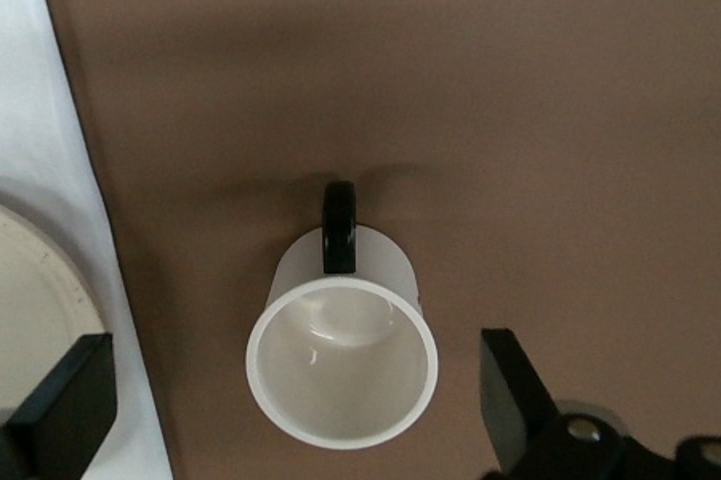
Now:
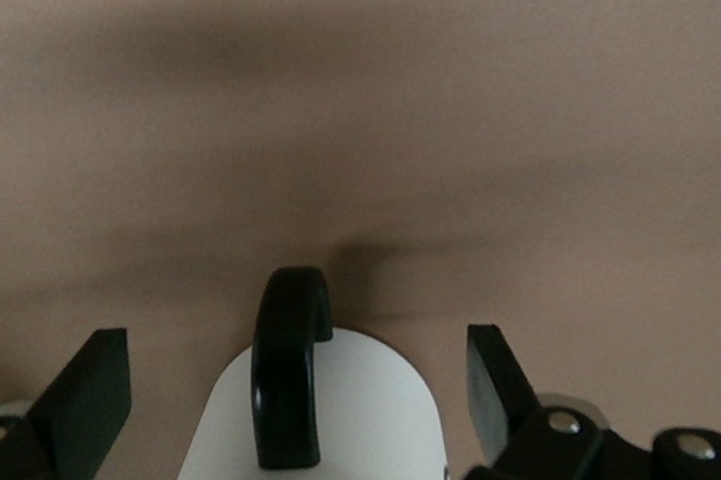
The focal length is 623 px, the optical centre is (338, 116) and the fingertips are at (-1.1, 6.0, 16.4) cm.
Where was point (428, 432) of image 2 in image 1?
[409, 280]
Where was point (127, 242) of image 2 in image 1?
[226, 164]
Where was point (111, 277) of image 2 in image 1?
[215, 186]
